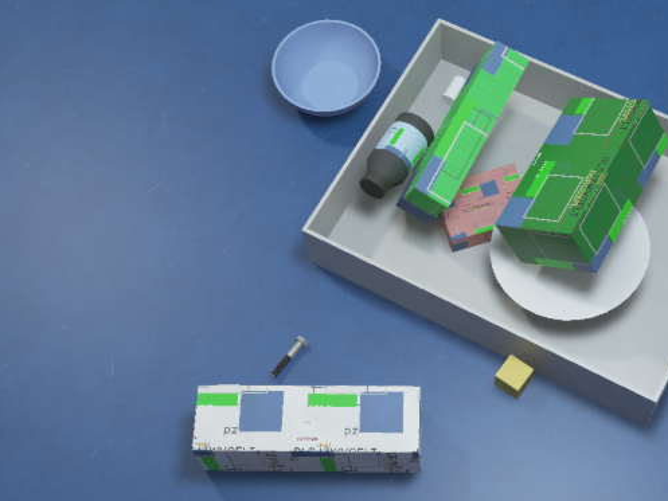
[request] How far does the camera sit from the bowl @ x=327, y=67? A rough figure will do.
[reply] 1.5 m
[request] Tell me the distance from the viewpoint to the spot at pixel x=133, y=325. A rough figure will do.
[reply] 1.4 m
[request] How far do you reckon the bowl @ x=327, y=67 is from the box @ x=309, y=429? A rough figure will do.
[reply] 0.5 m
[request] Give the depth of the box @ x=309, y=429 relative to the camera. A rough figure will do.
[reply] 1.3 m
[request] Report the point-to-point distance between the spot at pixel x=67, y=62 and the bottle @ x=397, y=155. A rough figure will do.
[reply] 0.5 m
